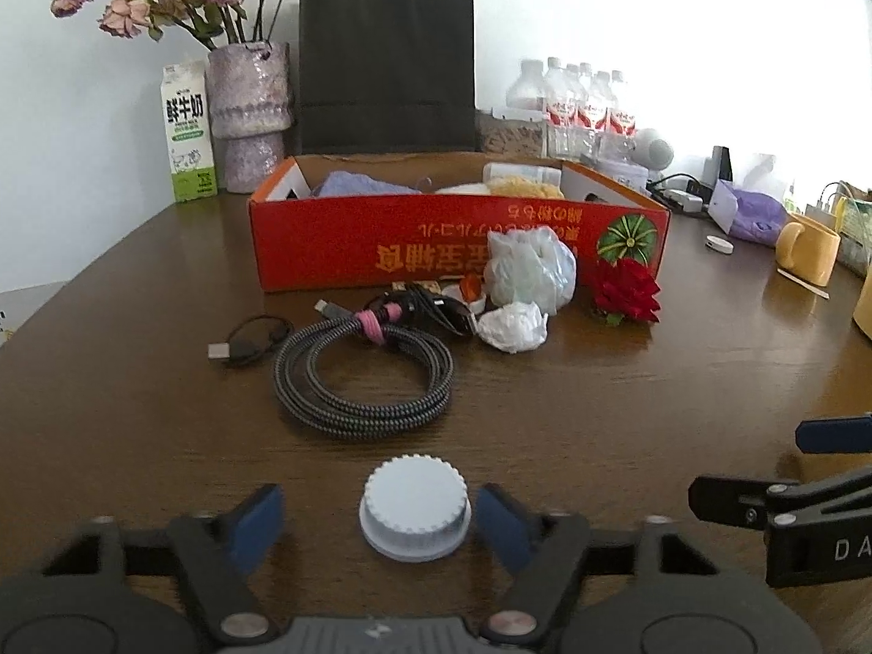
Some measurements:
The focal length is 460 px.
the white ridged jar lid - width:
40mm.
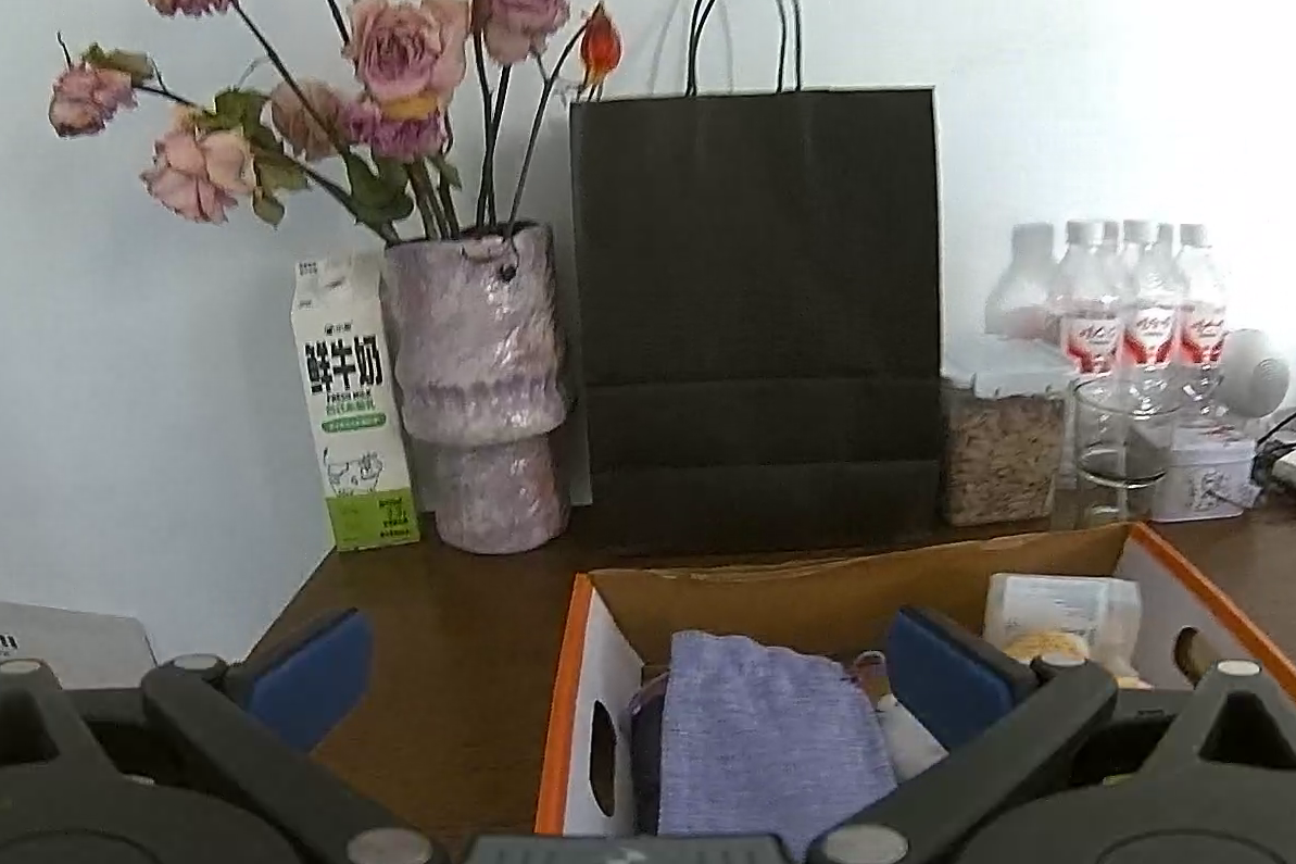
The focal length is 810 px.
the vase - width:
120mm.
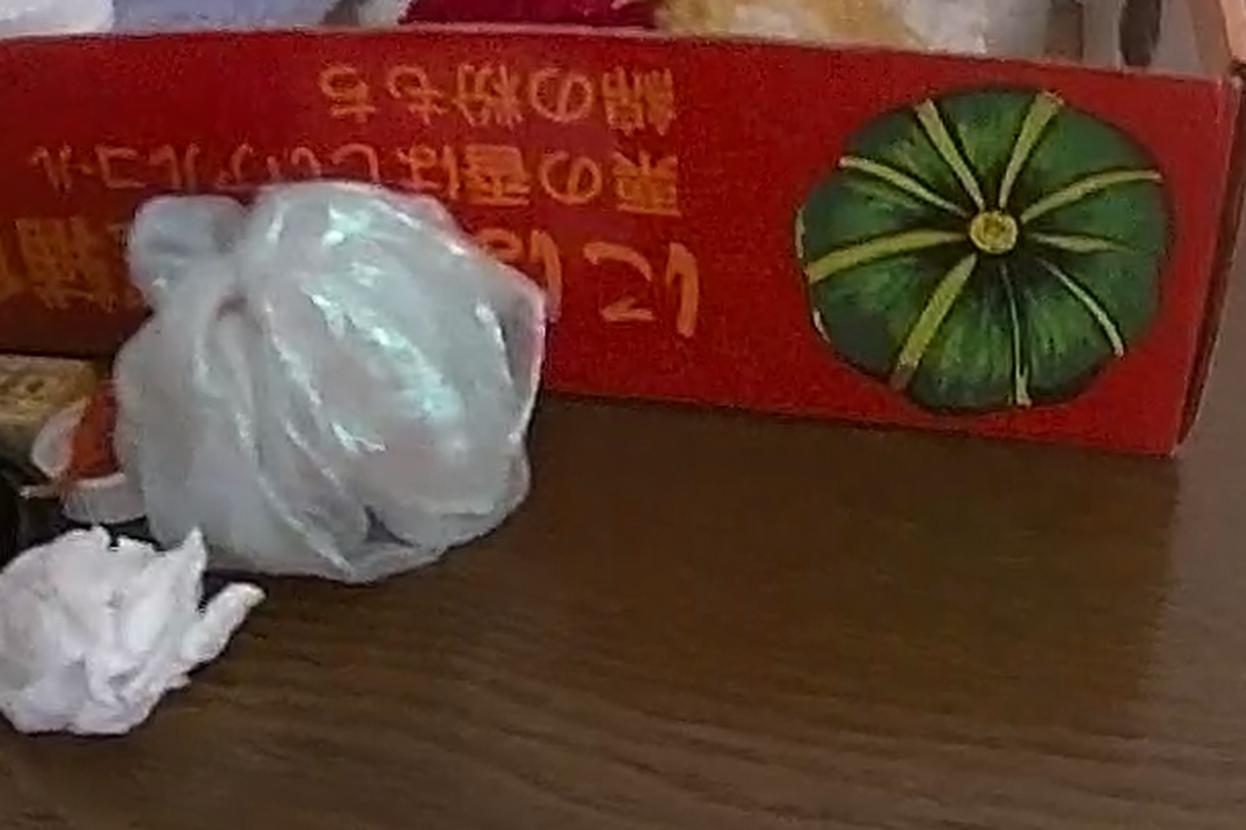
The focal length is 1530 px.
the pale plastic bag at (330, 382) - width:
62mm.
